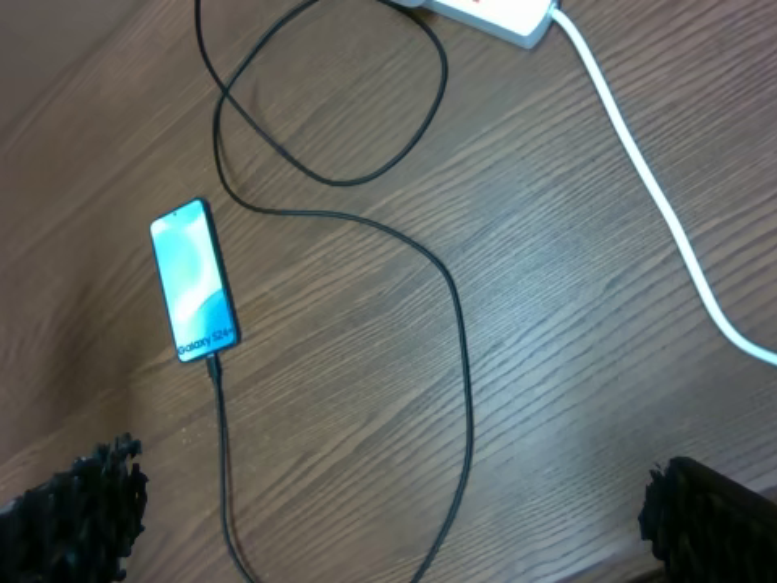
> What's the span of the phone along its longest direction? [metres] No need to be exact.
approx. 0.16m
